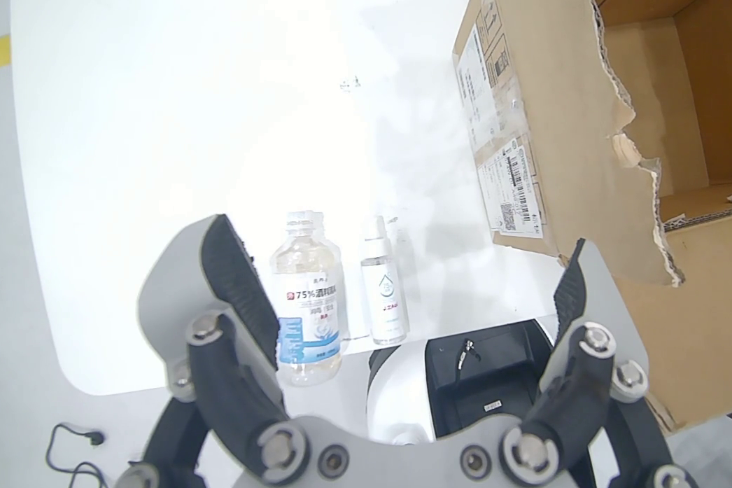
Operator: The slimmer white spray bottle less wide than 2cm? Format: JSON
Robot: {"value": false}
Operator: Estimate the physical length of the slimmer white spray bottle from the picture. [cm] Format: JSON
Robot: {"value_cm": 14.6}
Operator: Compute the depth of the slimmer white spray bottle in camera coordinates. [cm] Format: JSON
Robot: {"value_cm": 36.0}
